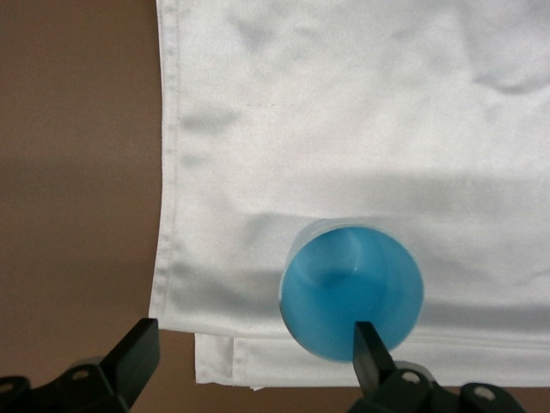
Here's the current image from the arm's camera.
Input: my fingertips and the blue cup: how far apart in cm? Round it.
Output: 11
